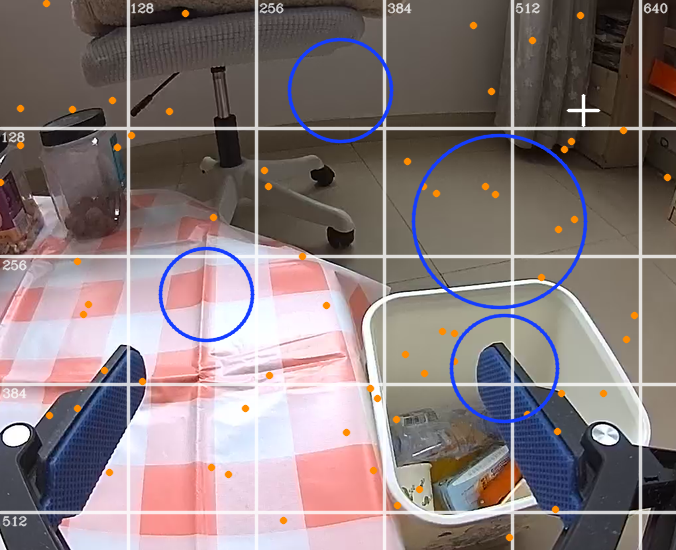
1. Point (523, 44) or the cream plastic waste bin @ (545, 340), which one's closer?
The cream plastic waste bin @ (545, 340)
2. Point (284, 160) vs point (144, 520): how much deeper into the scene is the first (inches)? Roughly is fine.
31 in
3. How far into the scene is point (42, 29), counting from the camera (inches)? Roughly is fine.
34 in
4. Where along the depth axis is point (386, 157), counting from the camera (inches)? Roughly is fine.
51 in
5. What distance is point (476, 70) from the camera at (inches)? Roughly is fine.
52 in
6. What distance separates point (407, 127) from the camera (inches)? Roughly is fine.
55 in
